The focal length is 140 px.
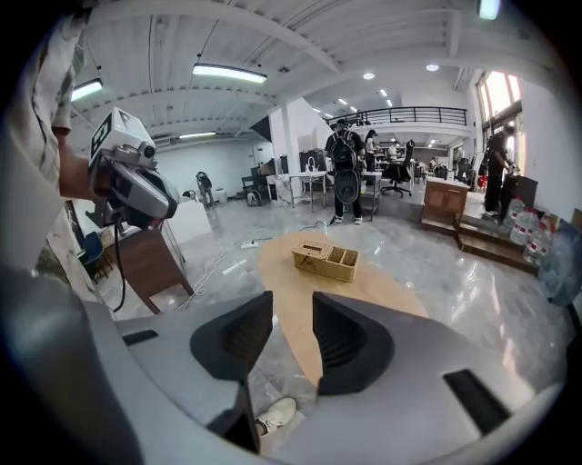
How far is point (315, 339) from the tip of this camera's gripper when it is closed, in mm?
432

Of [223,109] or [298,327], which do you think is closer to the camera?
[298,327]

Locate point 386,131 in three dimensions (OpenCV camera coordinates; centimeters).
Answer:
(525.2, -542.6, 582.3)

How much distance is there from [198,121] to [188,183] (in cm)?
257.2

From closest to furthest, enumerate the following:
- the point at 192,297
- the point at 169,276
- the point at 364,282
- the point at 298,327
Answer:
1. the point at 298,327
2. the point at 364,282
3. the point at 169,276
4. the point at 192,297

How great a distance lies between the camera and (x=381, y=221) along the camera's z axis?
2208mm

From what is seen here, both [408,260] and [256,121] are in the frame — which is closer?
[408,260]

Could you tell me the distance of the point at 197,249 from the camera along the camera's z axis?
6.632 ft

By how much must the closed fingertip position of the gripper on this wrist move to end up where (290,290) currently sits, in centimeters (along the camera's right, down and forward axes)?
(0.1, 23.2, 49.2)

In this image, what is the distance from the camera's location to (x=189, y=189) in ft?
15.934

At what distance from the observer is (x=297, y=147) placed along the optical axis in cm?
377.4

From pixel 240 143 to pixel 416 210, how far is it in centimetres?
703.9

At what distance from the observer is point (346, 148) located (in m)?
1.697

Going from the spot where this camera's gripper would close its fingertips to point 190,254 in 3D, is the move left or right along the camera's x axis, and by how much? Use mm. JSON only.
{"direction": "left", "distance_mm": 1604}

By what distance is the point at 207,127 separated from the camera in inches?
150.61

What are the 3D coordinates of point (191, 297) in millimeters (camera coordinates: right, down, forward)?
(-1009, 697, 1116)

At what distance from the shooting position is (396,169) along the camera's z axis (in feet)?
7.441

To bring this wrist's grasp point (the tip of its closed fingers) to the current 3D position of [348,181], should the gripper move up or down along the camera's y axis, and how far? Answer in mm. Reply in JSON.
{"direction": "up", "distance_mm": 742}

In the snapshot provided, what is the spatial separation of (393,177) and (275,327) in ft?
10.624

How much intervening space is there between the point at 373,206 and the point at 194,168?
6448 millimetres

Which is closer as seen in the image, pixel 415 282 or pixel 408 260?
pixel 415 282

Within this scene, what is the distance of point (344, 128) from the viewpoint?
1687 millimetres

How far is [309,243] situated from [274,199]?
3.249 m

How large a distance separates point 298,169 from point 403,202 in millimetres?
2656

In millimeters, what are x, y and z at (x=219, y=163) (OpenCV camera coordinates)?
(-3225, -2881, 5407)

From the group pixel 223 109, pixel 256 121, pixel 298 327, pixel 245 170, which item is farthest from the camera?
pixel 245 170

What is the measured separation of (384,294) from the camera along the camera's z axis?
0.489 metres
